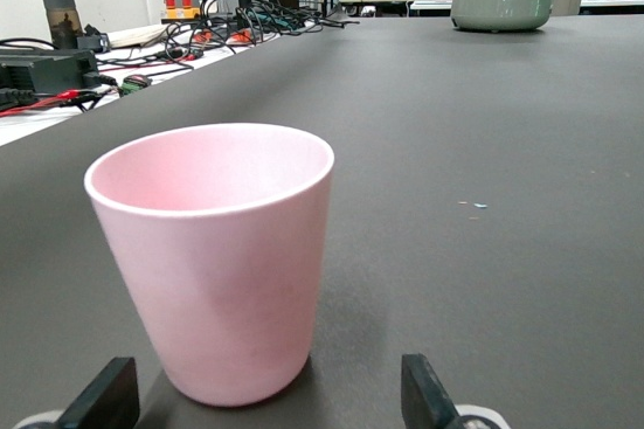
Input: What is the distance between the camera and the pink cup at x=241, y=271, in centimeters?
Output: About 12.1 cm.
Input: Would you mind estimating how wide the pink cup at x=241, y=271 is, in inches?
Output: About 2.5 in.
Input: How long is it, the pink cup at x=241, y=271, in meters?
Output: About 0.099 m.
